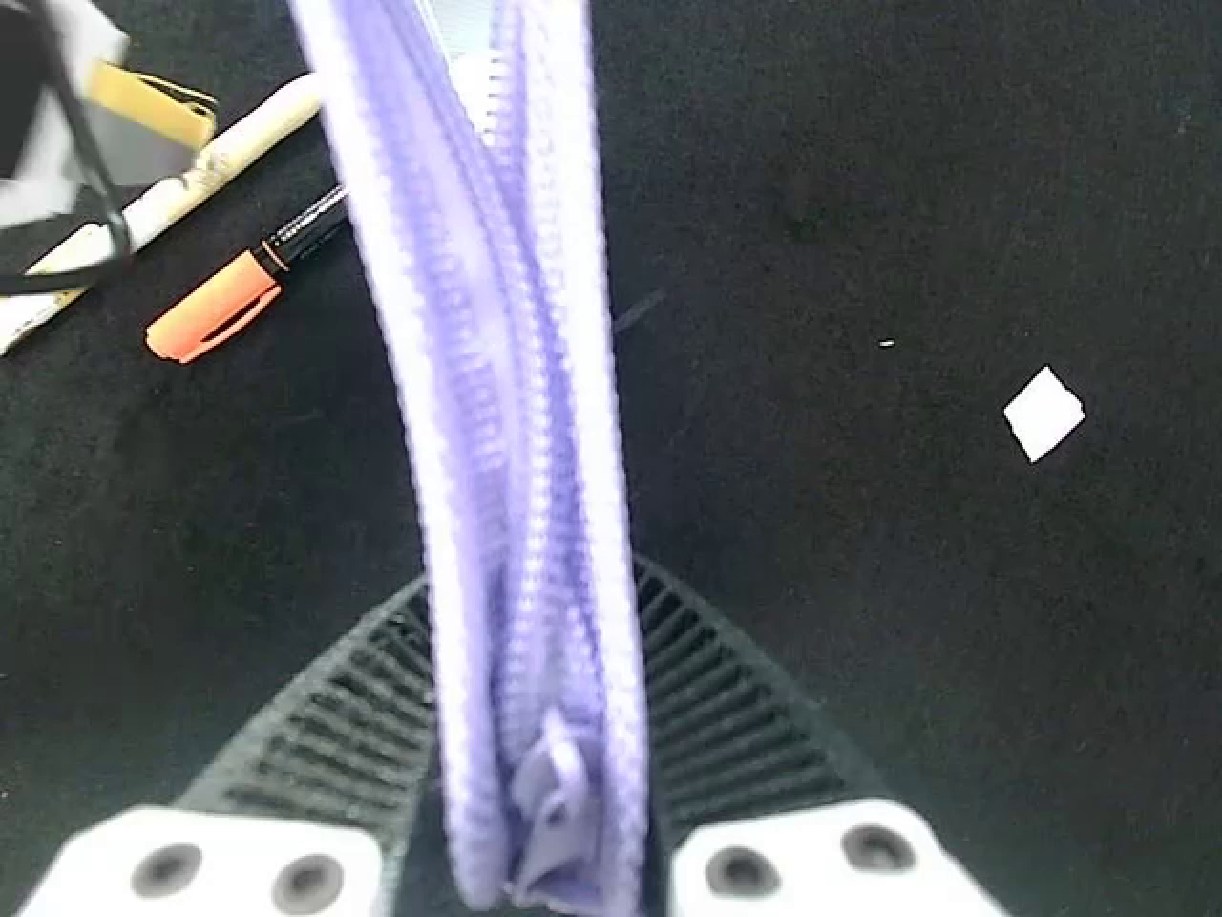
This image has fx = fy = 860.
- width of the small white scrap: 2.4 centimeters
- depth at the small white scrap: 27.5 centimeters
